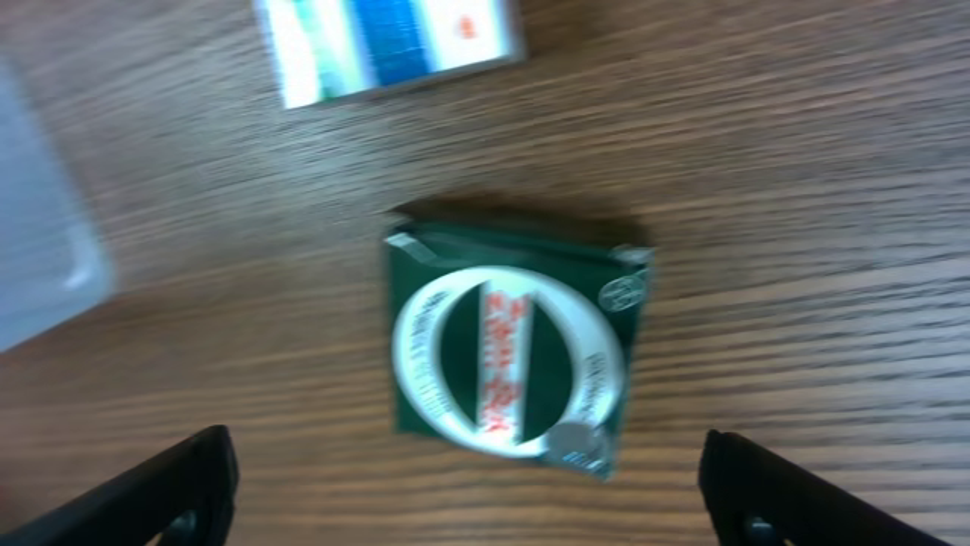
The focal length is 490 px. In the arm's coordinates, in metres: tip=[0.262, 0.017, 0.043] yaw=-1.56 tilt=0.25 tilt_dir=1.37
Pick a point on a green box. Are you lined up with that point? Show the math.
Green box: at (516, 352)
Where the gripper would land: (508, 372)
Error right in the image ≈ 0.002 m
Error up in the image ≈ 0.006 m
Image right, in the arm's axes = (cos(yaw), sin(yaw)) = (cos(-1.56), sin(-1.56)) = (0.011, -1.000)
Image up, in the arm's axes = (-sin(yaw), cos(yaw)) = (1.000, 0.011)
Move = error right × image right + error up × image up = 0.002 × (0.011, -1.000) + 0.006 × (1.000, 0.011) = (0.006, -0.002) m
Goal = tip + move = (0.262, 0.017) + (0.006, -0.002) = (0.268, 0.015) m
Distance to move = √(0.006² + (-0.002)²) = 0.006 m
Lined up (within 0.02 m)? 0.006 < 0.02, so yes
